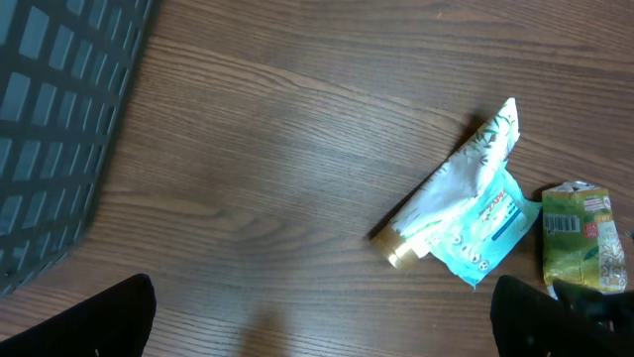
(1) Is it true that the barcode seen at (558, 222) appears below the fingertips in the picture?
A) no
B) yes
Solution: A
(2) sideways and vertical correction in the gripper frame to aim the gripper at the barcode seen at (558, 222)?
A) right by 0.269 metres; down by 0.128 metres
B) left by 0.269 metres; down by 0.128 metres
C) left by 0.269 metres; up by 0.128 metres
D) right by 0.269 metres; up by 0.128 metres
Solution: A
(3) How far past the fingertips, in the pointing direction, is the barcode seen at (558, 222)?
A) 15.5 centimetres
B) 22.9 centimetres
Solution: B
